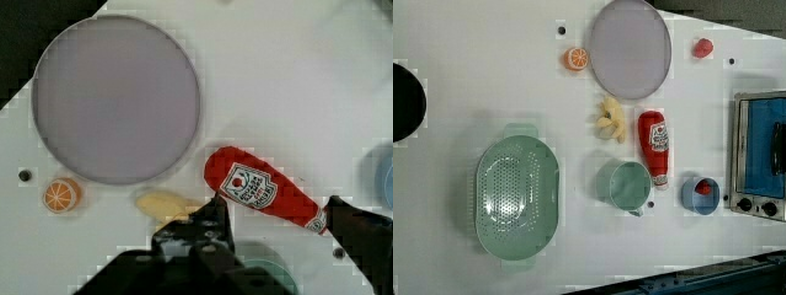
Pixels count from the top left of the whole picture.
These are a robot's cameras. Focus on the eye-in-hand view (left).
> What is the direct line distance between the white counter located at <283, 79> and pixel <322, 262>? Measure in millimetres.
The vector from the white counter located at <283, 79> to pixel <322, 262> has a length of 274 millimetres.
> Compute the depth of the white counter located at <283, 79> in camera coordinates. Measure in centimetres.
From the viewpoint of this photo, the white counter located at <283, 79> is 54.2 centimetres away.
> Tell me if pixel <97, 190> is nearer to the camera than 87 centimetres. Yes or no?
Yes.
